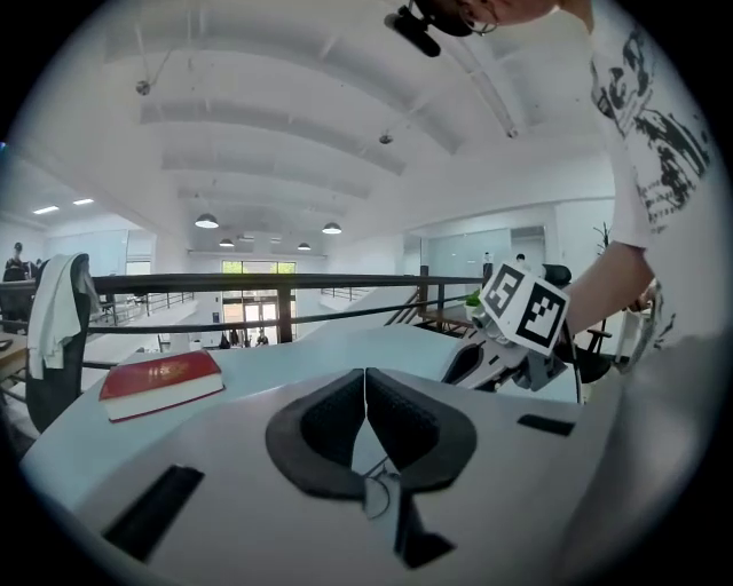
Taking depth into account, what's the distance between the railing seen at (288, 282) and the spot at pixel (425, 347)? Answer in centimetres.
Measured point to point, the railing seen at (288, 282) and the spot at pixel (425, 347) are 66.9 centimetres apart.
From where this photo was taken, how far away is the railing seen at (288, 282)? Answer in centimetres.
The railing seen at (288, 282) is at a depth of 78.3 centimetres.
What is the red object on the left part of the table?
A thick hardcover book
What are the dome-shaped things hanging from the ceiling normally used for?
Lighting the room
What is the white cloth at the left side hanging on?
It is draped over the back of a dark chair.
